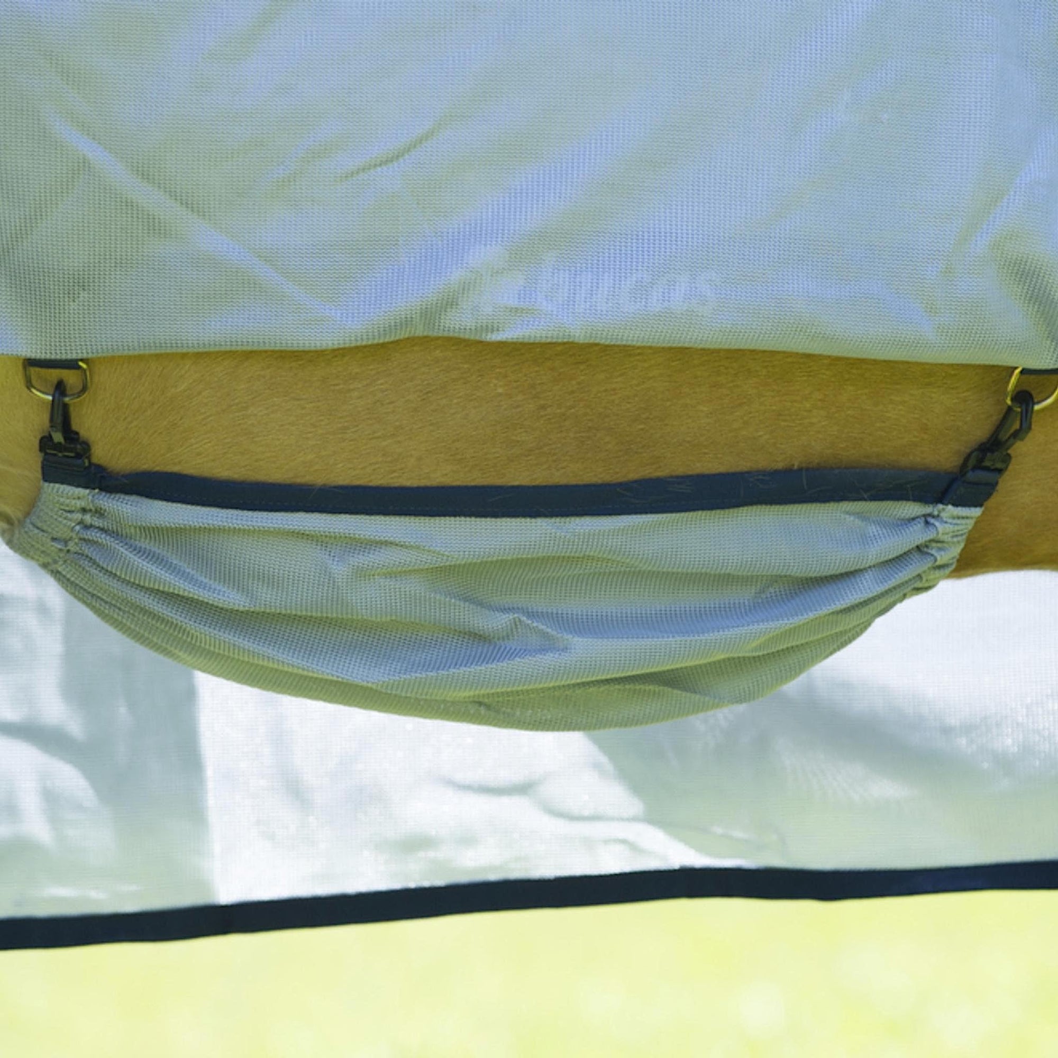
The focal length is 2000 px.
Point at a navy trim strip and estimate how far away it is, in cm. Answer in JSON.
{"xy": [545, 499], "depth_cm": 107.4}
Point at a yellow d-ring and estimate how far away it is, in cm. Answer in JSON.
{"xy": [59, 367], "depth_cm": 104.4}
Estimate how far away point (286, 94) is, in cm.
97.1
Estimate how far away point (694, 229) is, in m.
1.002
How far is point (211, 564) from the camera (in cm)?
108.1
